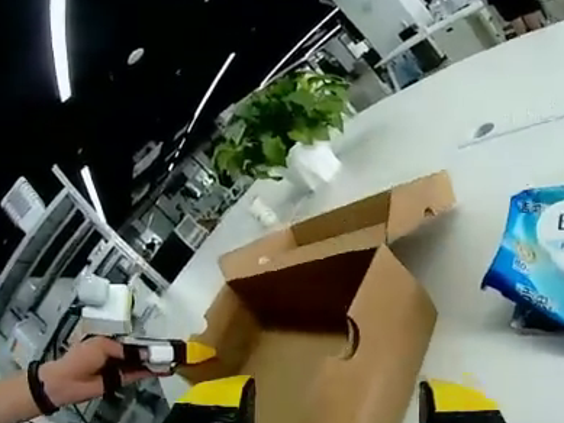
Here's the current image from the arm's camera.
What is the depth value of point <528, 78>? I need it in millimetres. Say it as you would aloud.
Three hundred eighty-six millimetres

Between point <224, 257> and point <168, 142>, how much farther out is the latter? I need it in millimetres. Say it as you would aloud.
Four thousand nine hundred ninety-one millimetres

Could you estimate how far point <406, 70> is from the camera? I need it in millimetres. Say it as you would aloud.
Three thousand six hundred thirty-four millimetres

How far is point <168, 142> to point <411, 115>? I need it in millimetres. Say it as you would aloud.
Five thousand four hundred sixty millimetres

Distance from camera to point <337, 218>: does it exceed 200 millimetres? (Y/N)
Y

Which is closer: point <213, 209>, point <411, 115>?
Point <411, 115>

